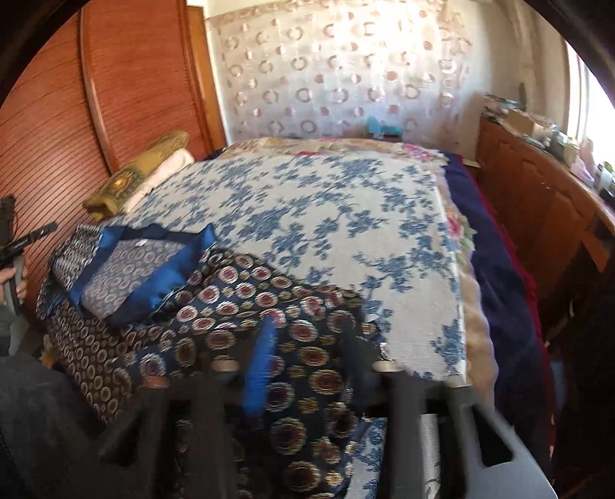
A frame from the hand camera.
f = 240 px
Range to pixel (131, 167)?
about 0.424 m

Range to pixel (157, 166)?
about 0.469 m

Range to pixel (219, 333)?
about 0.131 m

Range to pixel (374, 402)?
about 0.066 m

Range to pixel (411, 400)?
about 0.060 m

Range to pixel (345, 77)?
about 1.547 m

